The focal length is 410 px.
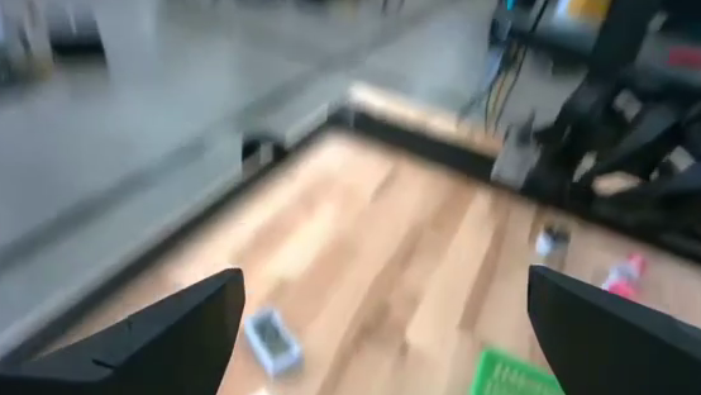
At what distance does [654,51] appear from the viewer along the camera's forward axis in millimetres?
790

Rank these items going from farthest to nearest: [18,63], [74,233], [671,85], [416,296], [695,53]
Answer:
[18,63], [74,233], [695,53], [671,85], [416,296]

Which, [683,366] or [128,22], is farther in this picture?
[128,22]

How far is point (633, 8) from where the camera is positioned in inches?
18.69

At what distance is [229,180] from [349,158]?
0.636ft

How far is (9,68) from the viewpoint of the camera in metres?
2.51

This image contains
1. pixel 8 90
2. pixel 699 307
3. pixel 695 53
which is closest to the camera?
pixel 699 307

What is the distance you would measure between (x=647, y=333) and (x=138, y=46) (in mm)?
3521

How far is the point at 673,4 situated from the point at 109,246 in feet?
6.06

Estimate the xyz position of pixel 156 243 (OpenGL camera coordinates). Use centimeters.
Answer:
(-21.8, -5.2, -45.5)

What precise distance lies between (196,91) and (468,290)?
2461 mm

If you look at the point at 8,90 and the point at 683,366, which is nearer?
the point at 683,366

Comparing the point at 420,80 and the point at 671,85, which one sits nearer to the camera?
the point at 671,85

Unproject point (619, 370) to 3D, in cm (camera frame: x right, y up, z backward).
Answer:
(4.9, -3.2, -7.3)

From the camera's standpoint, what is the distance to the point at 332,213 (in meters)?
0.55

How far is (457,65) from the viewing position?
3.35m

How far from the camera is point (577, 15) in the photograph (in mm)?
872

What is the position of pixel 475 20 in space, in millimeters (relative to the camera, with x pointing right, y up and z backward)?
(1333, 1884, -4426)

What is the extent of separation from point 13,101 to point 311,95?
65.65 inches

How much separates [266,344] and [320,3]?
14.475ft

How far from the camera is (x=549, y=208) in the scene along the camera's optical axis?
0.61 meters

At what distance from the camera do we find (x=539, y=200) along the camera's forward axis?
615 mm

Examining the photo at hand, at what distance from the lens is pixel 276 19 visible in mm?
3800
